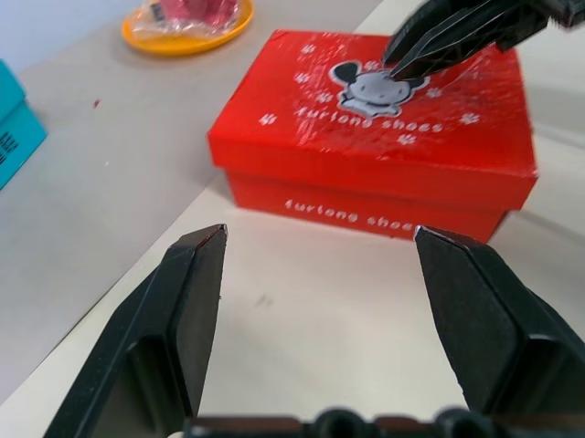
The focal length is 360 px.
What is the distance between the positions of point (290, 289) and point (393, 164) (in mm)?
107

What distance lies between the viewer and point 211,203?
30.4 centimetres

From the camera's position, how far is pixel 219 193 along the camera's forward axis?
31.0 cm

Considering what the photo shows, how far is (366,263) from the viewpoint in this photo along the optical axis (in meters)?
0.255

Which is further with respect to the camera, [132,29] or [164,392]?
[132,29]

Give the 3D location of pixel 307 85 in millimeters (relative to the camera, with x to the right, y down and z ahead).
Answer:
(11, -99, 264)

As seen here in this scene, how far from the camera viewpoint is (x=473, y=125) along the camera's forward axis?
0.712ft

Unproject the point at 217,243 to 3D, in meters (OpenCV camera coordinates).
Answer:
(-0.019, 0.006, 0.091)

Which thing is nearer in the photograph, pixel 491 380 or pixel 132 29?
pixel 491 380

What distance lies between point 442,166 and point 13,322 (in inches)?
11.99

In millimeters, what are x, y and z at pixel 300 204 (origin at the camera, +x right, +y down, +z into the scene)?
(5, -12, 268)

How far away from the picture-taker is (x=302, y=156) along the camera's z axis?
22.9 cm

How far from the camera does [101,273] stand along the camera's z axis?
27.2cm

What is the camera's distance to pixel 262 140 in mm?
232

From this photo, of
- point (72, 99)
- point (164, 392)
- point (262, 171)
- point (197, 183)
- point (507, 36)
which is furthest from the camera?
point (72, 99)

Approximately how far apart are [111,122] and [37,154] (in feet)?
0.263

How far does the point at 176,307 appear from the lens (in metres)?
0.064

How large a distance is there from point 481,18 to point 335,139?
0.097 m

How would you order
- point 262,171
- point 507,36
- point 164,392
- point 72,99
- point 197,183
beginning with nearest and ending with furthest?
point 164,392, point 507,36, point 262,171, point 197,183, point 72,99

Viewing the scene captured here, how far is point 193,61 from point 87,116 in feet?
0.479

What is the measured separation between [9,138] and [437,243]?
407mm

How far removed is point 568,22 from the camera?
164mm

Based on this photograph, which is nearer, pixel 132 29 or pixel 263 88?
pixel 263 88
